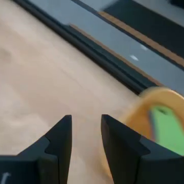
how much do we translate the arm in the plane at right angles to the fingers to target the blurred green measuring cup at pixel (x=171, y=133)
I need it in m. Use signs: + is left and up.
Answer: (-0.117, -0.065)
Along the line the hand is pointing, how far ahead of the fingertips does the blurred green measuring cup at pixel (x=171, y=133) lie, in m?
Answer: 0.081
